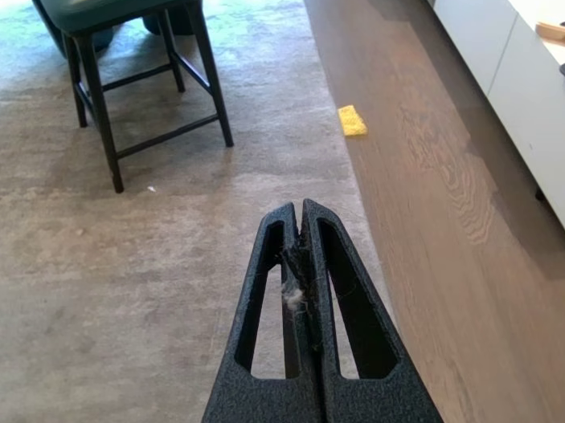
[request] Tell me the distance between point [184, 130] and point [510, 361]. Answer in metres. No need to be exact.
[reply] Approximately 1.1 meters.
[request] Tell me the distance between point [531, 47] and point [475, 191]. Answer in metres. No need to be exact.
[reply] Approximately 0.4 meters.
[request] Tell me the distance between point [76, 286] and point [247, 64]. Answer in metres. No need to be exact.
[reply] Approximately 1.1 meters.
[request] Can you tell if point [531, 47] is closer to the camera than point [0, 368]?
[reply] No.
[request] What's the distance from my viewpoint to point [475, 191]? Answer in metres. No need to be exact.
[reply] Approximately 1.6 meters.
